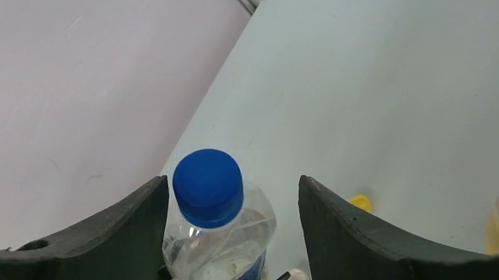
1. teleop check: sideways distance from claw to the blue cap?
Left 1.0 cm
